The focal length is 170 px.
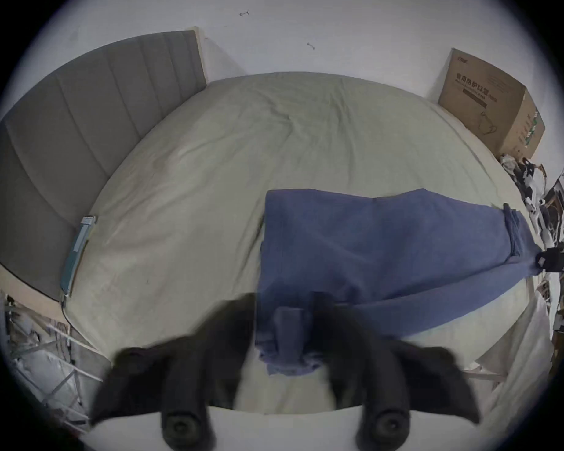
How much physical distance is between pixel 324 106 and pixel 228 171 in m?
0.31

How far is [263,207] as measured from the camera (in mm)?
194

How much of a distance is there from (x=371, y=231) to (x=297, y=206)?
87mm

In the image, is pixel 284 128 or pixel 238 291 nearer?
pixel 238 291

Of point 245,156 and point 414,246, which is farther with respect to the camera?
point 245,156

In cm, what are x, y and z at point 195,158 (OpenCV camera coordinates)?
(-14.7, -11.4, 26.0)

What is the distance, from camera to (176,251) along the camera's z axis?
168mm

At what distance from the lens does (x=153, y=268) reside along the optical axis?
15.6 cm

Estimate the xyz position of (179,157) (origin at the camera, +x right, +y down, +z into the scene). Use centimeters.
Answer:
(-19.0, -12.5, 26.8)

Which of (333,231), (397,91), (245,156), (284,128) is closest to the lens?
(333,231)

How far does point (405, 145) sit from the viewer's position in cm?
26.9

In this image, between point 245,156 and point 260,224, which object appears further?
point 245,156

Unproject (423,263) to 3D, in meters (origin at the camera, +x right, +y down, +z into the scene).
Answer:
(0.156, 0.043, 0.148)

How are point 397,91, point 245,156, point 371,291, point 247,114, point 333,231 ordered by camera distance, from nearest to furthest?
point 371,291 → point 333,231 → point 245,156 → point 247,114 → point 397,91

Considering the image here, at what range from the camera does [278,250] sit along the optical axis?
169 millimetres

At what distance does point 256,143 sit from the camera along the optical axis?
26.7 cm

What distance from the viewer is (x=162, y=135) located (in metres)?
0.34

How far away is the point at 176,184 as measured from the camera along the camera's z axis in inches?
8.95

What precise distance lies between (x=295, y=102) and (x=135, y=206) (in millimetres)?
428

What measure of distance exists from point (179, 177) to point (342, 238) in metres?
0.25

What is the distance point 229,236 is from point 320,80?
0.77m

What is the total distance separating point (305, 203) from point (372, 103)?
47.7cm

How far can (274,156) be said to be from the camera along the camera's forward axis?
243 millimetres
